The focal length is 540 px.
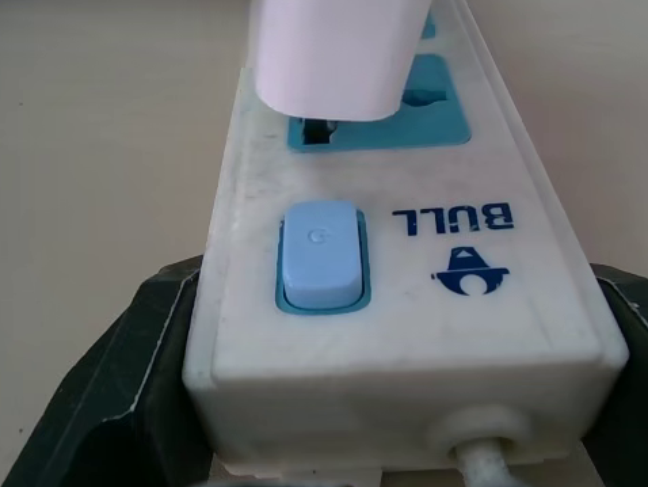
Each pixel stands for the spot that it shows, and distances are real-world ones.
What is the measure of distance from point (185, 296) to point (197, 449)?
0.02m

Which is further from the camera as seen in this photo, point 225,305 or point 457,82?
point 457,82

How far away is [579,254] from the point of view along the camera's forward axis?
7.3 centimetres

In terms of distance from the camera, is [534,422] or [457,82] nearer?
[534,422]

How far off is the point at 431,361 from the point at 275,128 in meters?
0.05

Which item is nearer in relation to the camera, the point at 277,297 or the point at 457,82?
the point at 277,297

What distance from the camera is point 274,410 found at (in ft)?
0.23

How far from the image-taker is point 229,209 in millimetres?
85

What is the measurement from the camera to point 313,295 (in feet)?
0.23

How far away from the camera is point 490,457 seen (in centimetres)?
7.2

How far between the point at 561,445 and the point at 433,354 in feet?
0.09

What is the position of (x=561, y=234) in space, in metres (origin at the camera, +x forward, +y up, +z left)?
(0.076, 0.001, -0.034)

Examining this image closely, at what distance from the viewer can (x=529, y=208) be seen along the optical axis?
0.08m

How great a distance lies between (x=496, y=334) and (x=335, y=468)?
3.2 cm

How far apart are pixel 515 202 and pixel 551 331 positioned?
2.3cm

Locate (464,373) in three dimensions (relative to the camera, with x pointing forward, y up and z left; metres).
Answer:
(0.064, -0.016, -0.017)

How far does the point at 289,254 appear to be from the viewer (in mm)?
73

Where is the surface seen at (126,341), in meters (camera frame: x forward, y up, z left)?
(0.067, -0.012, 0.024)

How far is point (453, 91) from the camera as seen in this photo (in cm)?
10.2

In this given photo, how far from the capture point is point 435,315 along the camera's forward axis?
68 mm

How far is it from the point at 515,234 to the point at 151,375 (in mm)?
52
